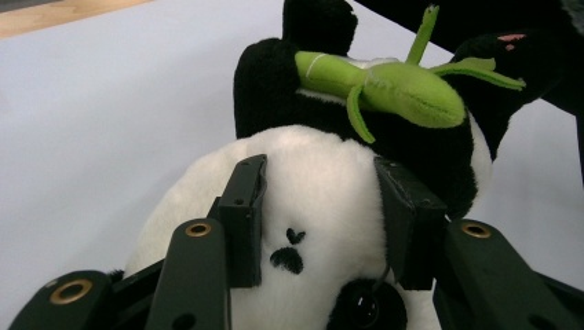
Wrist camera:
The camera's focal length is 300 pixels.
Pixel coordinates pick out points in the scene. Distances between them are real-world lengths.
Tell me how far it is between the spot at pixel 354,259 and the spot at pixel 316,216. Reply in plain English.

It comes to 17 millimetres.

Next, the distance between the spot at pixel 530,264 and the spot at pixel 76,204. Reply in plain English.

The distance is about 325 millimetres.

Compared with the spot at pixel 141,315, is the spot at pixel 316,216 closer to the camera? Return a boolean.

False

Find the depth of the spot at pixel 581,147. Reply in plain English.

About 378 millimetres.

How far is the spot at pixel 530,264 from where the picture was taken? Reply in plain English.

The spot at pixel 530,264 sits about 234 millimetres away.

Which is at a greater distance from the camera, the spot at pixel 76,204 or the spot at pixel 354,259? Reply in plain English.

The spot at pixel 76,204 lies farther out.

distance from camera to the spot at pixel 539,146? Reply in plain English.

About 346 millimetres from the camera.

